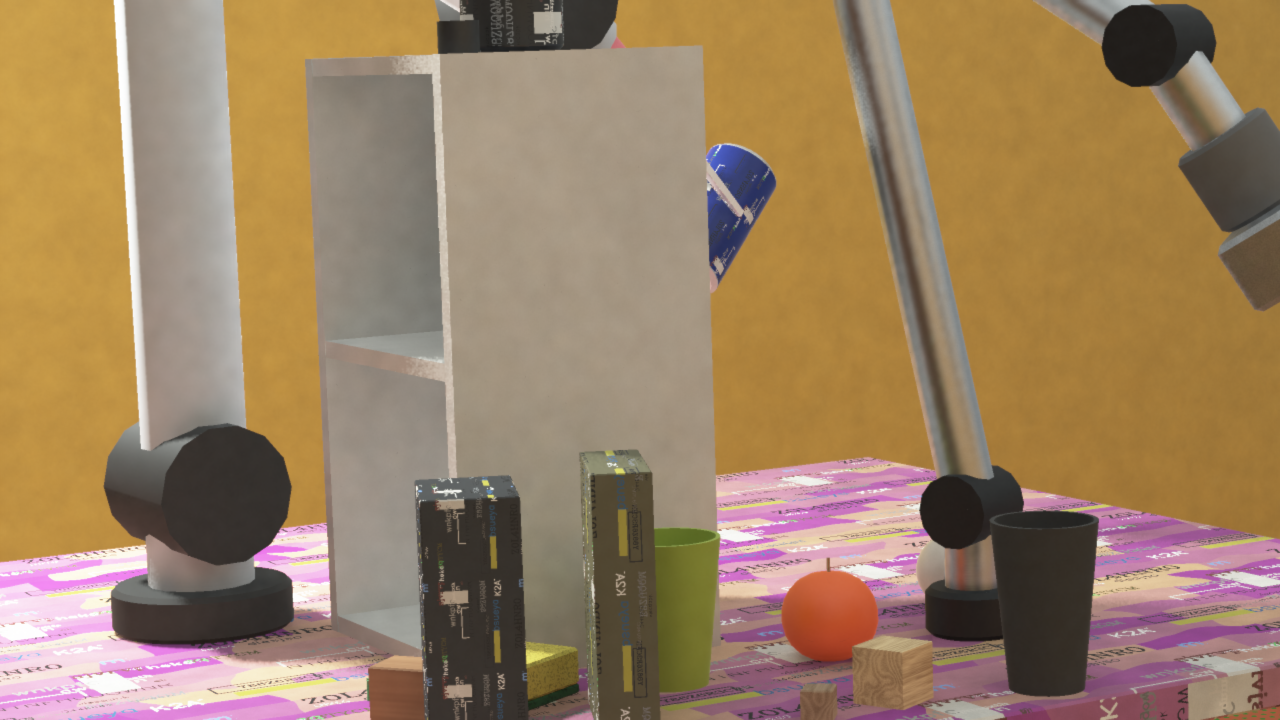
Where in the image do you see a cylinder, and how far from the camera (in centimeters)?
[458, 36], 188.3 centimeters

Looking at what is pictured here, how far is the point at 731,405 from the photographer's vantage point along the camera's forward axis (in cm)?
513.0

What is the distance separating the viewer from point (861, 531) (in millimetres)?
2419

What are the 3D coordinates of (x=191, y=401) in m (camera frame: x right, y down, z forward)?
(-0.336, 0.031, 2.044)

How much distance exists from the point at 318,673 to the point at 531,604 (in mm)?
164

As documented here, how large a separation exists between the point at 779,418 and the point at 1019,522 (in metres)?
3.361

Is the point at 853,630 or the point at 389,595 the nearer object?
the point at 853,630

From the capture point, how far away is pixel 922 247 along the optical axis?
1.965 metres

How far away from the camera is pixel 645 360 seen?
1.924 metres

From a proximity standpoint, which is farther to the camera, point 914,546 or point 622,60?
point 914,546

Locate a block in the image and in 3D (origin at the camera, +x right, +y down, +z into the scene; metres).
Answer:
(818, 701), at (0.114, 0.218, 1.738)

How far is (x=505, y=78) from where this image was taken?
185.2cm

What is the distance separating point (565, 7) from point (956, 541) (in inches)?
20.91

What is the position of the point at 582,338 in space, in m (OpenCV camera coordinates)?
(-0.040, -0.015, 1.898)

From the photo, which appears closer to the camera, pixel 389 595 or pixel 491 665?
pixel 491 665

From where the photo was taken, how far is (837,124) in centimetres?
521.0

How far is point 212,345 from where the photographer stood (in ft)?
6.713

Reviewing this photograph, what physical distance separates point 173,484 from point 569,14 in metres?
0.482

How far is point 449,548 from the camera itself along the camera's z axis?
64.77 inches
